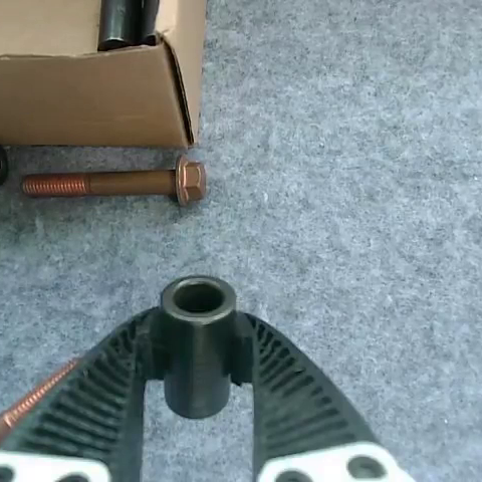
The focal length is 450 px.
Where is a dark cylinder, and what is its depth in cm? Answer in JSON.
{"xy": [198, 303], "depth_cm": 12.0}
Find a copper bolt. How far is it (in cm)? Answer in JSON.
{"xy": [185, 181], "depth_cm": 17.6}
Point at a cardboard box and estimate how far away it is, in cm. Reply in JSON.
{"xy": [15, 72], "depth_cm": 14.1}
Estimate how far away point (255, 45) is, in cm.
21.5
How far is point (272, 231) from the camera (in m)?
0.19
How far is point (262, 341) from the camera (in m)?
0.11
